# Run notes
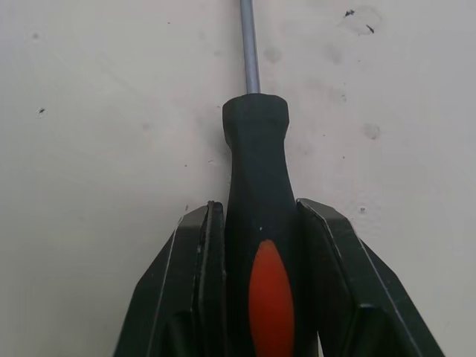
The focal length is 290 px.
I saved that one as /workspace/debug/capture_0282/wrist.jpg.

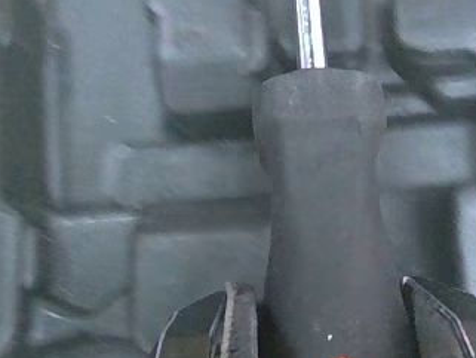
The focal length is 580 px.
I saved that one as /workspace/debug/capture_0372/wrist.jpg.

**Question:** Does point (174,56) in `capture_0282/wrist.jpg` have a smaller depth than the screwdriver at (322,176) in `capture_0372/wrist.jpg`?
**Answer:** No

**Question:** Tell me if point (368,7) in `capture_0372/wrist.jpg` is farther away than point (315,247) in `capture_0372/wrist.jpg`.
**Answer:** Yes

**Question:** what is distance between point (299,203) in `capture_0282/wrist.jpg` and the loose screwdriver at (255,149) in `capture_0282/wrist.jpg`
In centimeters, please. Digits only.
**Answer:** 2.2

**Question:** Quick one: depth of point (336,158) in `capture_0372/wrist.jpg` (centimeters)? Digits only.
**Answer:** 8.5

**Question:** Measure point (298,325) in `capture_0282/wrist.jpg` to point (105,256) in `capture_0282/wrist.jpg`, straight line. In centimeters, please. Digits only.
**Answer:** 6.2

